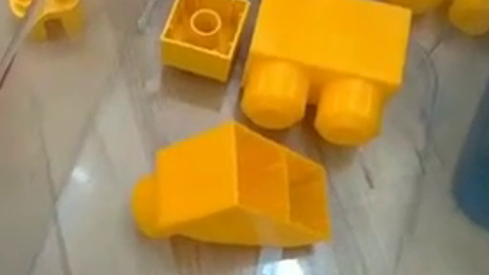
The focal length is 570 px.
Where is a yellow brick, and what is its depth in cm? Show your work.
Position in the image: (200, 39)
Opposite edges: (169, 20), (238, 42)
Size in the image = √((238 - 169)² + (42 - 20)²) = 72 px
True size ≈ 3.2 cm
Distance from the camera = focal length · true size / size in the image = 570 · 3.2 / 72 = 25.3 cm
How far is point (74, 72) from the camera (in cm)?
27.2
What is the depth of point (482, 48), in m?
0.277
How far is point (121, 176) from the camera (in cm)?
25.6
